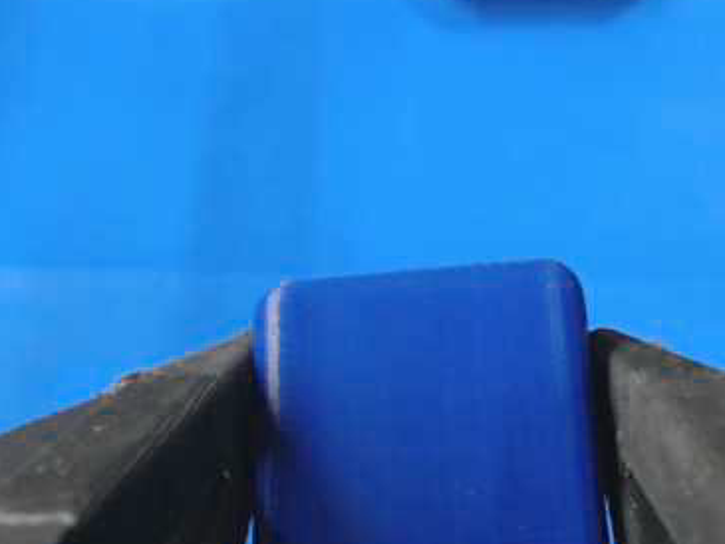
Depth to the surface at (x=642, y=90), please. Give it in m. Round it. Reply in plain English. The range from the camera to the surface at (x=642, y=90) is 0.62 metres.
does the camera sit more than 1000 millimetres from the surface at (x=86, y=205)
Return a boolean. false
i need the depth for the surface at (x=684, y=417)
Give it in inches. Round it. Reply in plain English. The camera sees the surface at (x=684, y=417) at a depth of 4 inches.
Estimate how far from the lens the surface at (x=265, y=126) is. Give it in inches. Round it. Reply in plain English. From the viewpoint of this photo, the surface at (x=265, y=126) is 25 inches away.
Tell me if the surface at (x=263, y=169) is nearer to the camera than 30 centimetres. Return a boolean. false
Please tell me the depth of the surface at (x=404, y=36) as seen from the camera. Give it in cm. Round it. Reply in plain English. The depth of the surface at (x=404, y=36) is 66 centimetres.
